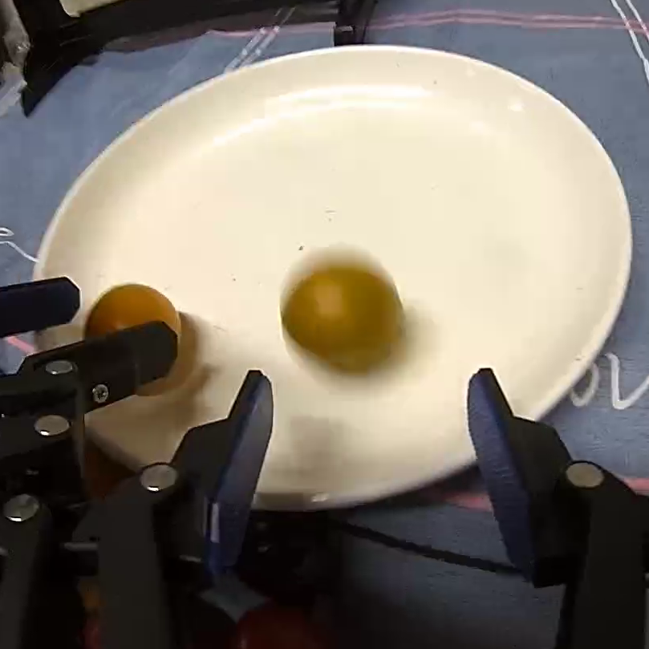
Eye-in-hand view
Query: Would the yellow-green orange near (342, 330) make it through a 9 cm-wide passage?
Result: Yes.
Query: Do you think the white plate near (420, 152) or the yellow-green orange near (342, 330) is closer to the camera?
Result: The yellow-green orange.
